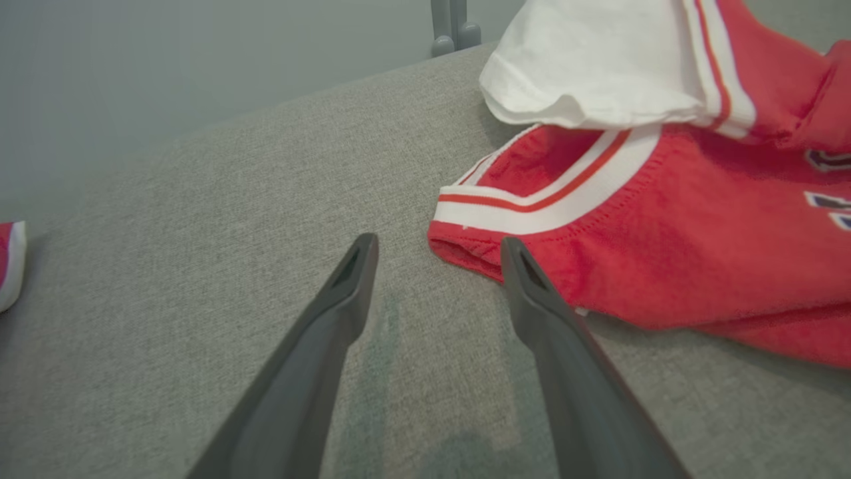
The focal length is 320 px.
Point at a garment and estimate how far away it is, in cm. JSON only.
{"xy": [681, 225], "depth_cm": 9.2}
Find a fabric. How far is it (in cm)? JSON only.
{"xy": [604, 64], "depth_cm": 11.9}
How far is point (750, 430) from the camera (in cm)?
9.2
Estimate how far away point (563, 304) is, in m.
0.076
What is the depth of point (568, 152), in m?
0.118
